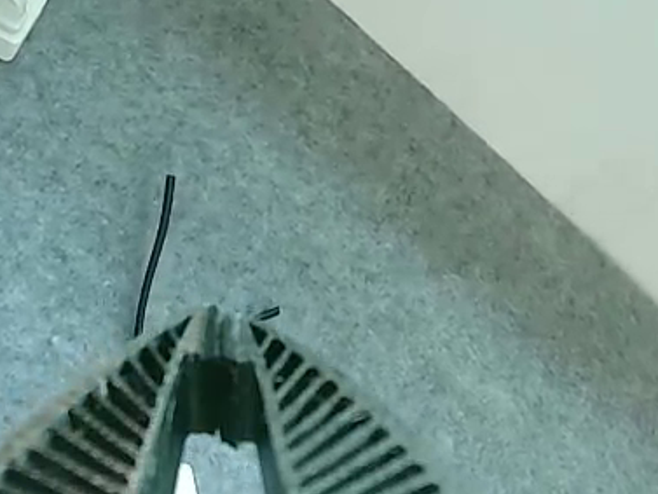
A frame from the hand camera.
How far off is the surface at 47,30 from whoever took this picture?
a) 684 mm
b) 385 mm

b)

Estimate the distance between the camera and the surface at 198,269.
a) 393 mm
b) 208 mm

a)

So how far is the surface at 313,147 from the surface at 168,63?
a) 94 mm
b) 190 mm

a)

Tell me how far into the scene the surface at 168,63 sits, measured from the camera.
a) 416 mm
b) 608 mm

a)

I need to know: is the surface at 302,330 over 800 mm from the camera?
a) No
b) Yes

a)

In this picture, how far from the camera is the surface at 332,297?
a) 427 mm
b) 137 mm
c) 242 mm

a)

